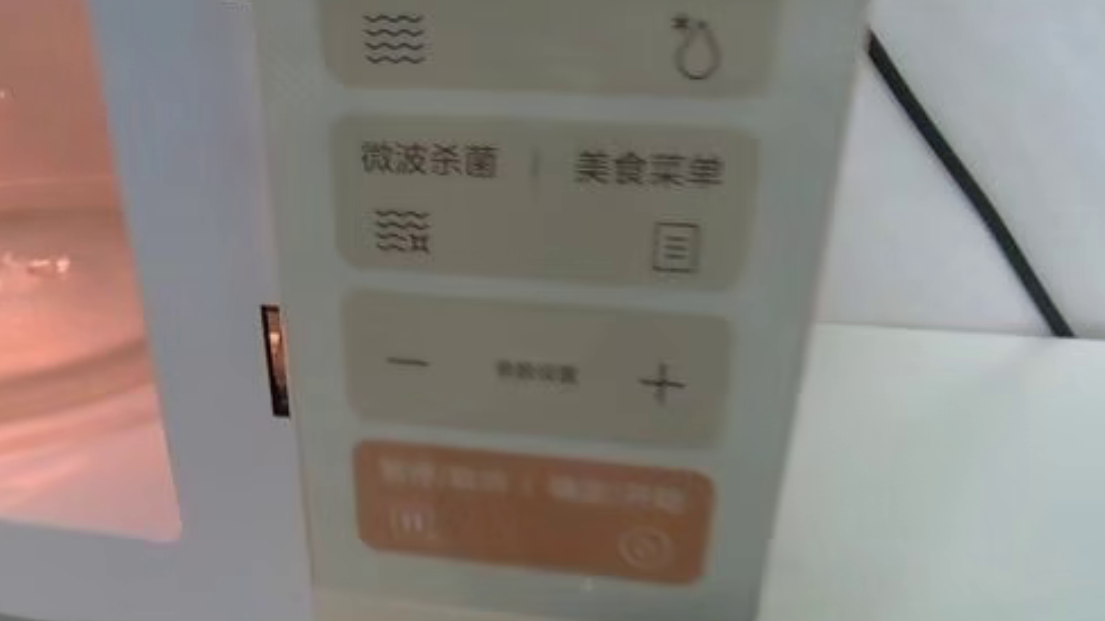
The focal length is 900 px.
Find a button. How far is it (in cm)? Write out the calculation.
Pixel: (590, 374)
Edges: (347, 354), (725, 385)
Span in the image = √((725 − 347)² + (385 − 354)²) = 379 px
True span ≈ 5.9 cm
Depth = focal length × true span ÷ span in the image = 900 × 5.9 ÷ 379 = 14.0 cm
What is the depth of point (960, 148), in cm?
38.2
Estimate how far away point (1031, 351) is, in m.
0.40
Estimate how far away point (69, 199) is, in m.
0.37
